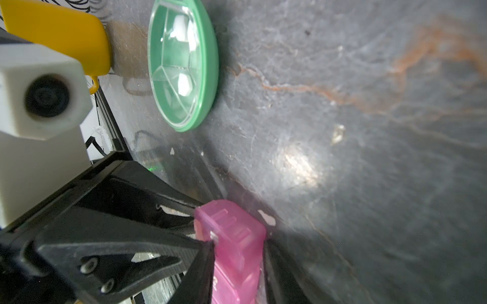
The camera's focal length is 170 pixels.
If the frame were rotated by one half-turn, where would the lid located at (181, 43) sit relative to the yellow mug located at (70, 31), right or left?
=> left
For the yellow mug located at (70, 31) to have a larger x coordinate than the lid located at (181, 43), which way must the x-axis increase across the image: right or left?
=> left
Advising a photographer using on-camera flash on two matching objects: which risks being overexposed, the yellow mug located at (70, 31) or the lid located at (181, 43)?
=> the lid
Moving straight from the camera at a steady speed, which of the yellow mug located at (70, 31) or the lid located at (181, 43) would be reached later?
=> the yellow mug
